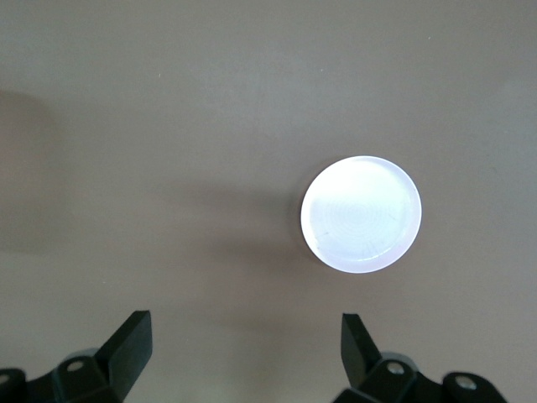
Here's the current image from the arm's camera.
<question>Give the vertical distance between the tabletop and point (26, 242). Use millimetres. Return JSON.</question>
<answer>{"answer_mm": 0}</answer>
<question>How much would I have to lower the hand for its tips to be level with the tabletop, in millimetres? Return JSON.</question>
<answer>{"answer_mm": 359}</answer>
